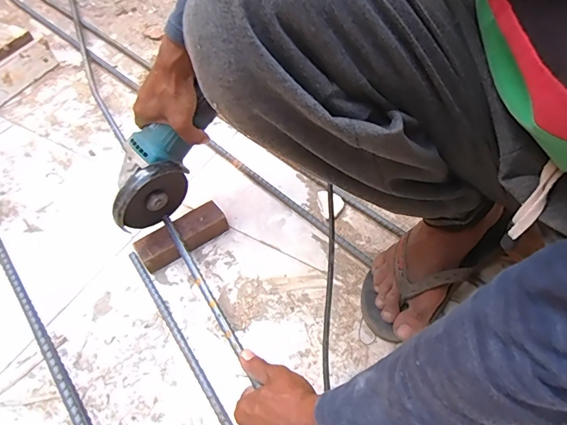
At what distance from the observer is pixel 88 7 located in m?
1.10

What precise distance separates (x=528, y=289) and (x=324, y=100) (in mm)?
158

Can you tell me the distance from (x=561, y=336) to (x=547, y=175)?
0.510 feet

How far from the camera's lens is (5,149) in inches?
31.04

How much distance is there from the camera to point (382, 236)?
60.2cm

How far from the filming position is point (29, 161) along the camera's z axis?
2.502 feet

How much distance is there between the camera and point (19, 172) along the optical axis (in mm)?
747

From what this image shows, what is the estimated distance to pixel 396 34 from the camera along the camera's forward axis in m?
0.26

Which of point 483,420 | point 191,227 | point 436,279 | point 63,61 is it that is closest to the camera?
point 483,420

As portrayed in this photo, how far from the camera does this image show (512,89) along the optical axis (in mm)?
288

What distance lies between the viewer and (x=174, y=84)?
0.49 meters

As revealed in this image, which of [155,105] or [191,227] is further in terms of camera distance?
[191,227]

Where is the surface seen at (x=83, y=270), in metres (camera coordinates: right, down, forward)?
(-0.285, 0.083, 0.614)

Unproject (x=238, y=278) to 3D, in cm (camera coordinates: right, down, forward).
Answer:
(-6.1, 9.0, 58.0)

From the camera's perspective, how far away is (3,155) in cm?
78.0

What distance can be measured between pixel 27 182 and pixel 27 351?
314 mm

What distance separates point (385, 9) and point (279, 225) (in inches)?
16.04

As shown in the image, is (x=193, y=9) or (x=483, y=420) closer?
(x=483, y=420)

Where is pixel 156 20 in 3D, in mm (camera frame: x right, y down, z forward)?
(-306, -466, 1034)

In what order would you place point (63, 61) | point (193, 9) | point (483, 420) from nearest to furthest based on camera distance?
point (483, 420) → point (193, 9) → point (63, 61)

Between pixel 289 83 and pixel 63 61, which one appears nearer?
pixel 289 83

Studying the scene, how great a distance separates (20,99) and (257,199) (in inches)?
23.17

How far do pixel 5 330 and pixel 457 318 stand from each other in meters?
0.57
